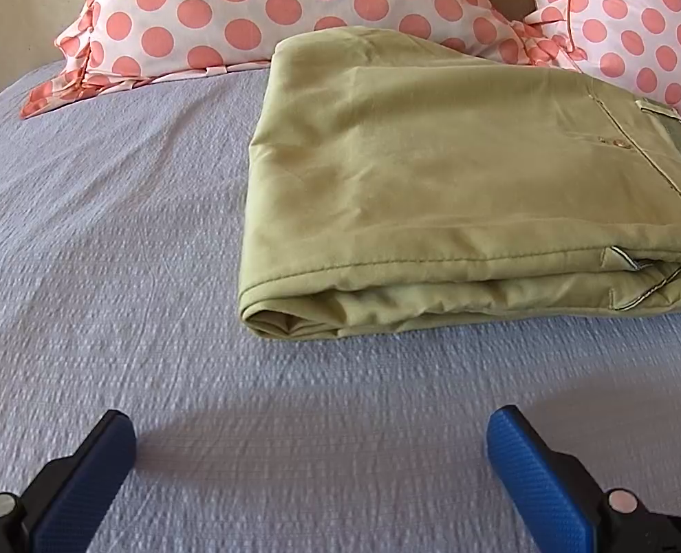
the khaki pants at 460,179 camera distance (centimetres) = 15.6
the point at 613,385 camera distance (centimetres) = 12.1
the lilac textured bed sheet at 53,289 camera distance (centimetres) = 13.8
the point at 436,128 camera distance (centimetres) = 20.0
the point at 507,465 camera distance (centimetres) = 9.4
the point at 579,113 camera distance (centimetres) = 23.6
